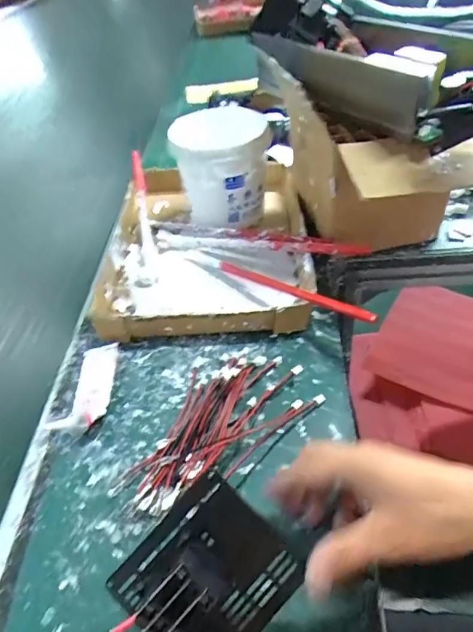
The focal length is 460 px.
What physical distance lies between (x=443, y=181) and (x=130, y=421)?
0.362m

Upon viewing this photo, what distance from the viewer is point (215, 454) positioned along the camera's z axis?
1.241 feet

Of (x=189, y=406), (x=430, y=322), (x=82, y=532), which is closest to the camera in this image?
(x=82, y=532)

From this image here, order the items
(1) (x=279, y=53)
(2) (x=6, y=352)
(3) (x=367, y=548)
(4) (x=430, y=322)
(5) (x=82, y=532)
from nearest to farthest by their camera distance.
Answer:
(3) (x=367, y=548), (5) (x=82, y=532), (1) (x=279, y=53), (4) (x=430, y=322), (2) (x=6, y=352)

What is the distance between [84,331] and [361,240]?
33.4cm

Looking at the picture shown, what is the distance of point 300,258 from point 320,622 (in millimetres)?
361

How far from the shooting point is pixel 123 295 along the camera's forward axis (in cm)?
53.7

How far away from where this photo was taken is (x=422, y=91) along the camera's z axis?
0.428m

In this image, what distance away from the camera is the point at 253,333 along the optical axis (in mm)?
483

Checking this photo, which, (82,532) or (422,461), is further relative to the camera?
(82,532)

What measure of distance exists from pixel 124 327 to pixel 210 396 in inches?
4.85

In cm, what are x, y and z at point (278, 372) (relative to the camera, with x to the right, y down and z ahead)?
(4.1, 5.5, 45.0)

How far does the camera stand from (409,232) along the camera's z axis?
20.39 inches

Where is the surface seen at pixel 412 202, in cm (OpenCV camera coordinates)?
(17.0, -10.9, 44.4)

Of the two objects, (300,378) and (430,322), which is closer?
(300,378)

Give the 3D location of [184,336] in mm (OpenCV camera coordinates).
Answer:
(-55, 22, 485)

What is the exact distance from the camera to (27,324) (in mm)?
1839

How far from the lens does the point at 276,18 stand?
1.953 ft

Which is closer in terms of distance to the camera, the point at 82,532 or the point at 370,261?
the point at 82,532

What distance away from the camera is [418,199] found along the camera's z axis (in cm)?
43.8

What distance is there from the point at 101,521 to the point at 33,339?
164.4cm

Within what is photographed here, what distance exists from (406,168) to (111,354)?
346 millimetres

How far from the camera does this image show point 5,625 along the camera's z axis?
1.031 feet
